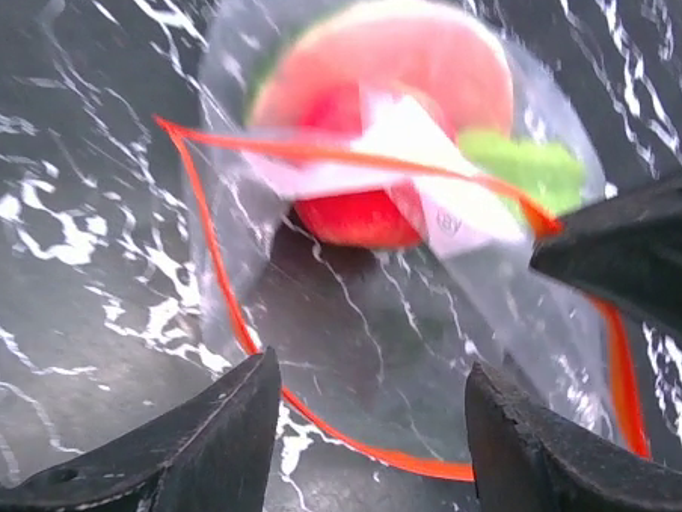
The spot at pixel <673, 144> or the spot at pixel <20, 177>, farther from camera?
the spot at pixel <673, 144>
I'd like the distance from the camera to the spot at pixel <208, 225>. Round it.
28 cm
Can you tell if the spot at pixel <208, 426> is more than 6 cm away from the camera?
yes
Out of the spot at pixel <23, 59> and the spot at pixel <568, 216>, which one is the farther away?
the spot at pixel <23, 59>
